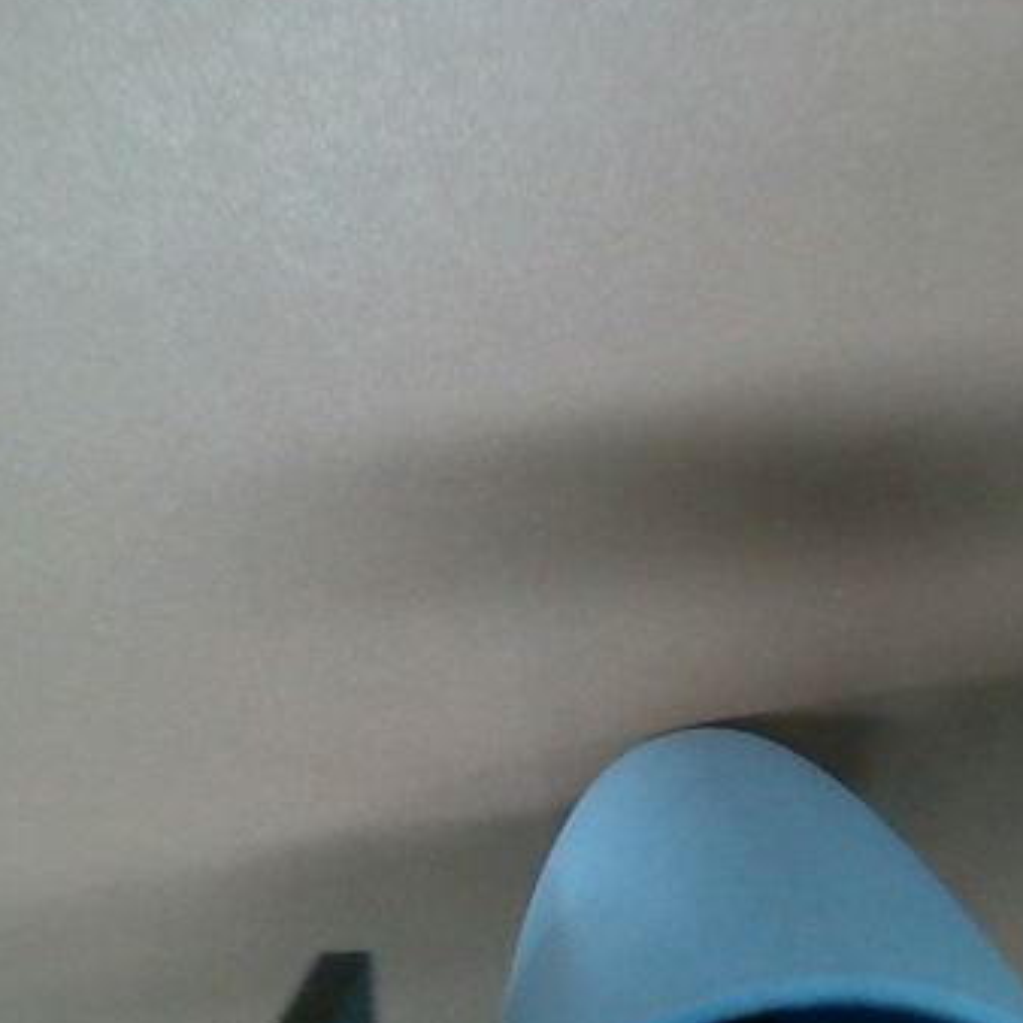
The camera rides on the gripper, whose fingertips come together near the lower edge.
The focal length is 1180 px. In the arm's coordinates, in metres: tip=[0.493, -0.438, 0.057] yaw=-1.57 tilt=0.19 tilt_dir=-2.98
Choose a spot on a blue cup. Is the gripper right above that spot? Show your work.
Blue cup: pixel (724, 885)
Going straight down, the gripper lands at: (535, 1005)
Offset right in the picture ≈ 0.027 m
Offset up in the picture ≈ 0.020 m
Picture right, in the arm's axes = (cos(yaw), sin(yaw)) = (cos(-1.57), sin(-1.57)) = (0.001, -1.000)
Picture up, in the arm's axes = (-sin(yaw), cos(yaw)) = (1.000, 0.001)
Move = offset right × picture right + offset up × picture up = 0.027 × (0.001, -1.000) + 0.020 × (1.000, 0.001) = (0.020, -0.027) m
Target = tip + move = (0.493, -0.438) + (0.020, -0.027) = (0.513, -0.465) m
Distance to move = √(0.020² + (-0.027)²) = 0.034 m
Lined up (within 0.02 m)? 0.034 ≥ 0.02, so no
